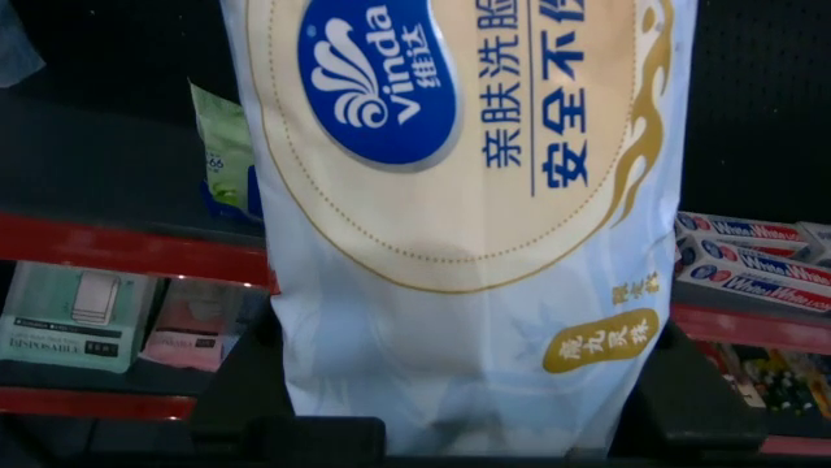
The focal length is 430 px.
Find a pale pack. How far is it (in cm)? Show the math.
Position in the image: (729, 267)
Opposite edges: (751, 296), (761, 252)
Apparent size = √((761 − 751)² + (296 − 252)²) = 45 px
Actual size ≈ 4.9 cm
Distance = focal length × actual size / apparent size = 430 × 4.9 / 45 = 46.8 cm
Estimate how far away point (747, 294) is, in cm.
47.0
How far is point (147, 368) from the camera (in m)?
0.65
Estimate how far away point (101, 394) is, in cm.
62.5
